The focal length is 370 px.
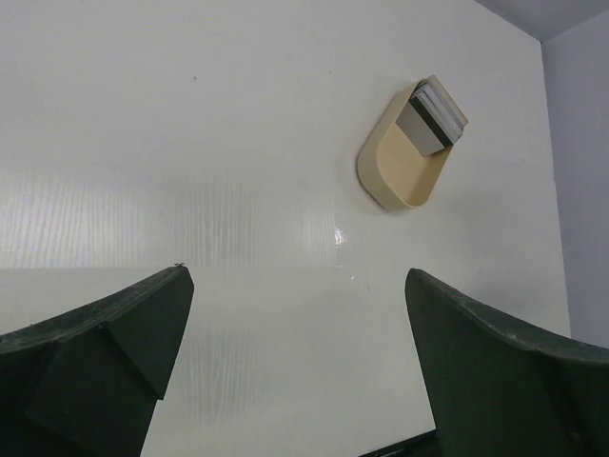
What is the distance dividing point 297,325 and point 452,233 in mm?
293

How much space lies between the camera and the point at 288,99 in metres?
0.425

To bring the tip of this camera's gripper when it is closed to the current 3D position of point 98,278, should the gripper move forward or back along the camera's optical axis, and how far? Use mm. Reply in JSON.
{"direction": "forward", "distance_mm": 155}

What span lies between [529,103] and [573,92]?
0.392 ft

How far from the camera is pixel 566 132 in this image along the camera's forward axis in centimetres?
76.7

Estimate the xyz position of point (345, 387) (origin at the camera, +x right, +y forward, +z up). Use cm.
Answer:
(4.3, 42.4, -17.7)

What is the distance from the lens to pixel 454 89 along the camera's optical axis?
59.8cm

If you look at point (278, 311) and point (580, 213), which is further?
point (580, 213)

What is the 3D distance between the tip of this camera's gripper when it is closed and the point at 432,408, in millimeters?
67

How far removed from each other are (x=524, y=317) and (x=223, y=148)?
0.575 m

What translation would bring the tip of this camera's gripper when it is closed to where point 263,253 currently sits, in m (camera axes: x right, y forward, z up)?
(-0.043, 0.238, -0.006)

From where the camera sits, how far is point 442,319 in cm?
10.7

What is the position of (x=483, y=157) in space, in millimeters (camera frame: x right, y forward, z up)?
(295, 622, 125)

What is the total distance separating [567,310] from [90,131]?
0.839m

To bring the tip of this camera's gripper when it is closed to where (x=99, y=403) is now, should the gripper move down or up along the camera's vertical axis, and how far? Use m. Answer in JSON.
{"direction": "down", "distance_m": 0.024}

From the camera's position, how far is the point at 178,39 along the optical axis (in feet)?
1.193

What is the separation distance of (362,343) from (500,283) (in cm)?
30.4

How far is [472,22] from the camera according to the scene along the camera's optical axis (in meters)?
0.649

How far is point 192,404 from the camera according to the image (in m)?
0.334

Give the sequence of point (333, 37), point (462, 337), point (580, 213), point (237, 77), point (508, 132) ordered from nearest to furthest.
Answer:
point (462, 337) < point (237, 77) < point (333, 37) < point (508, 132) < point (580, 213)

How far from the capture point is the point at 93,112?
1.040 ft

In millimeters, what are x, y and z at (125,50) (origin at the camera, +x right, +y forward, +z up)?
(-167, 336, 165)

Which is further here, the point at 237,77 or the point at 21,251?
the point at 237,77

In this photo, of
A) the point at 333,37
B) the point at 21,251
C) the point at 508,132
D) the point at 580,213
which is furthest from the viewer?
the point at 580,213

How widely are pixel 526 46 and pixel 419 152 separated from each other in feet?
1.477

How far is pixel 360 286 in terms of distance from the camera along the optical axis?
0.451 m

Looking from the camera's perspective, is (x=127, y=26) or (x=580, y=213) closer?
(x=127, y=26)
